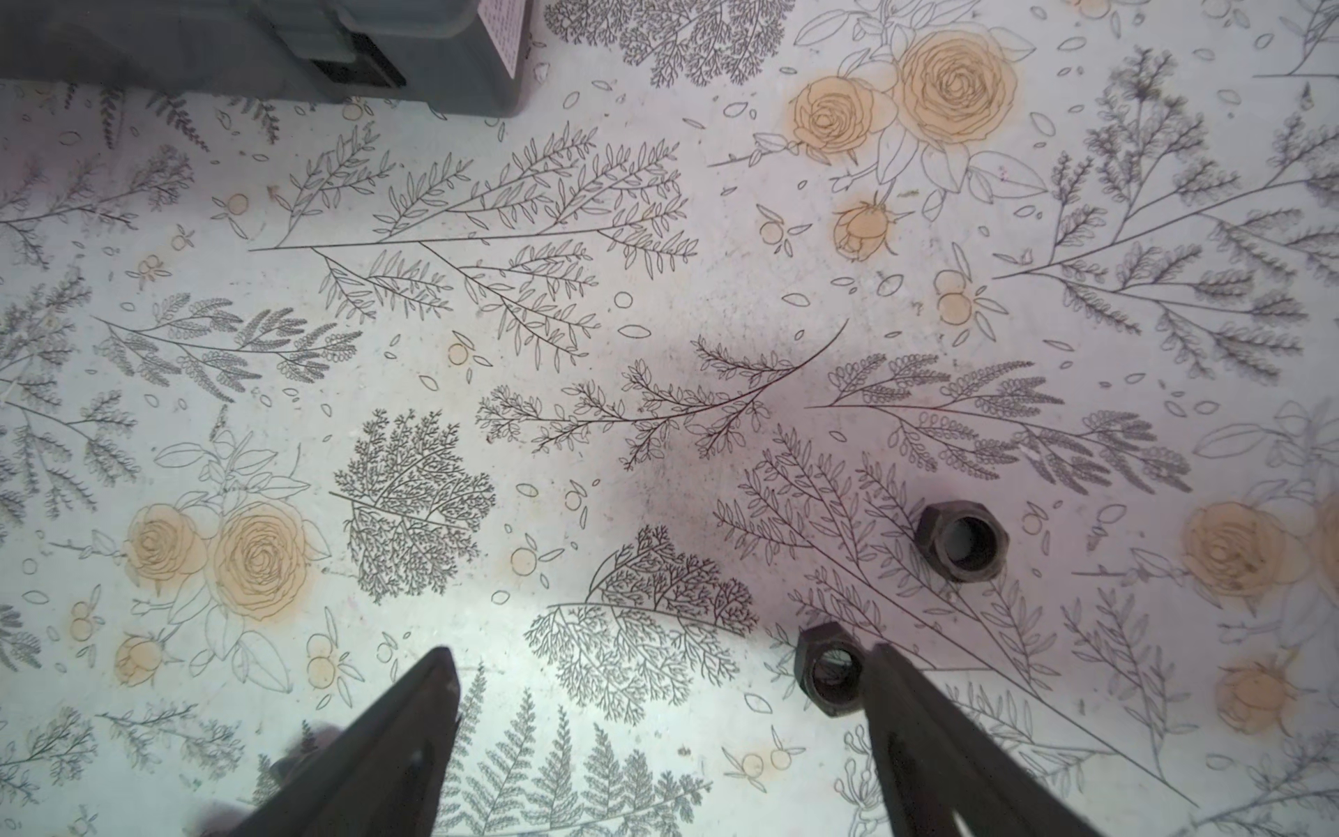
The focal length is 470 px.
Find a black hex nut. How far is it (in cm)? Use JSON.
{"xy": [959, 533], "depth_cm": 14.5}
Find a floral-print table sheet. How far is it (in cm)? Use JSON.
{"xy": [551, 390], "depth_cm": 16.5}
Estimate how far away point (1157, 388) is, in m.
0.146
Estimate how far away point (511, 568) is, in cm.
16.1
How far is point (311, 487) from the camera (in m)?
0.171
